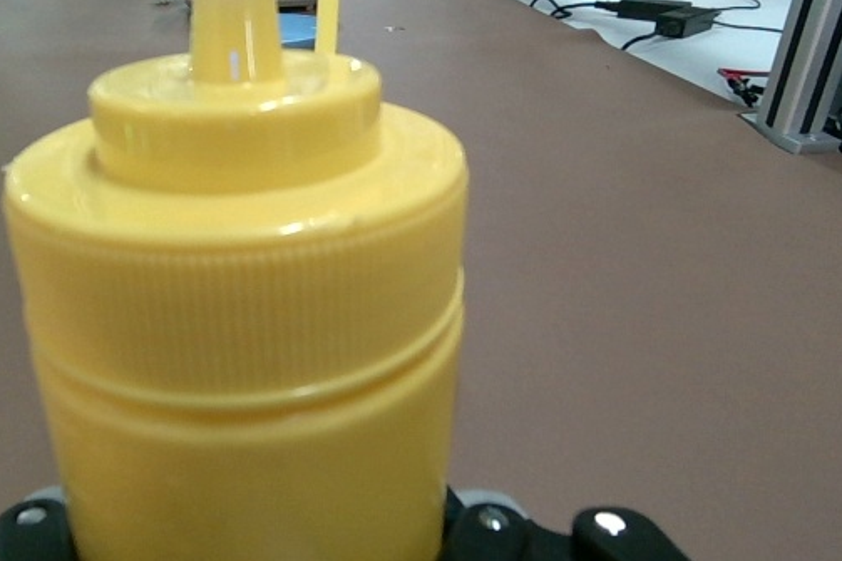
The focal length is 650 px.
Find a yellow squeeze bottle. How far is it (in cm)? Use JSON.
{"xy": [236, 240], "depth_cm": 6.3}
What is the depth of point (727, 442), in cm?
27.5
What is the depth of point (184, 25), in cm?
106.7
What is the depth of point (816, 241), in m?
0.42
